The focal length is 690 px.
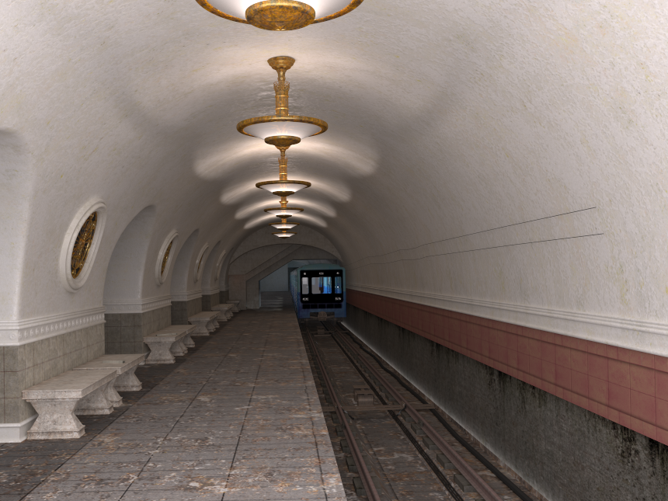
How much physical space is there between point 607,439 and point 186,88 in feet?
18.7

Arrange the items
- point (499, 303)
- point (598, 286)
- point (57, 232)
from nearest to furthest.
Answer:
point (598, 286) < point (57, 232) < point (499, 303)

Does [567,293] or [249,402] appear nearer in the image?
[567,293]

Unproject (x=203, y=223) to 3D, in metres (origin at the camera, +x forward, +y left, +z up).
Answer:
(17.58, 3.35, 0.70)

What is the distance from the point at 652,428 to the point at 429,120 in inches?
169

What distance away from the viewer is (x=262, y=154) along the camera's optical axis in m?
13.3

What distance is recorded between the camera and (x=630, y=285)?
575 centimetres

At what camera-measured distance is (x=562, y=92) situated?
5472 mm

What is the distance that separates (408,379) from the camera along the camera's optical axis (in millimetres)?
16891

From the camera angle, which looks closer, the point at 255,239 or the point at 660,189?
the point at 660,189

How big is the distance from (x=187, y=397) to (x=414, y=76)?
5.15m

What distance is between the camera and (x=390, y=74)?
752cm

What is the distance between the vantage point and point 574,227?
657cm

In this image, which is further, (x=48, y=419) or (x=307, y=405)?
(x=307, y=405)

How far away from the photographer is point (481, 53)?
592 centimetres

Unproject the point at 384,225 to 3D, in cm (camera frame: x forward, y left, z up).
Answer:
(1652, -119, 59)

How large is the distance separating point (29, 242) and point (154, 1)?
2.95m

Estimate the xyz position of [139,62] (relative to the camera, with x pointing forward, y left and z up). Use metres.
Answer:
(6.39, 1.81, 1.75)

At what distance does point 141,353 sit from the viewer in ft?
42.0

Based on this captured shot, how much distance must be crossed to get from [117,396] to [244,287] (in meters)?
24.3

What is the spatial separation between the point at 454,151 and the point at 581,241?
97.6 inches

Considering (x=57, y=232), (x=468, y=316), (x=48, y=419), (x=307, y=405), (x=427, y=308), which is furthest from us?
(x=427, y=308)

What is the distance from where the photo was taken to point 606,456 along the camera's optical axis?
6.48m
